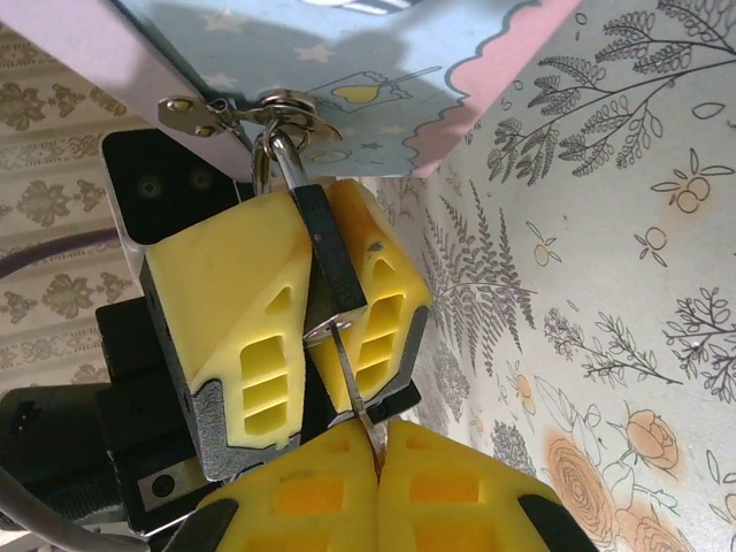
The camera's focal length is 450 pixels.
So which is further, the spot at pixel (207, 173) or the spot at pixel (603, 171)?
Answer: The spot at pixel (207, 173)
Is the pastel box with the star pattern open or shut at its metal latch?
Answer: Shut at the latch
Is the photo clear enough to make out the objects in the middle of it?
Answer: Yes, the objects in the middle are clear enough to make out, though the image is slightly soft and grainy.
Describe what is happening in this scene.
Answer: A robot gripper with yellow fingers holds a padlock hanging from the latch of a pastel box, while a second pair of yellow fingers in the foreground holds a key at the bottom of the lock. The surface to the right has a printed pattern of flowers and leaves, and patterned wallpaper or fabric is visible on the left.
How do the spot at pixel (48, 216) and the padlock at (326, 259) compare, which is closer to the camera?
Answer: The padlock at (326, 259)
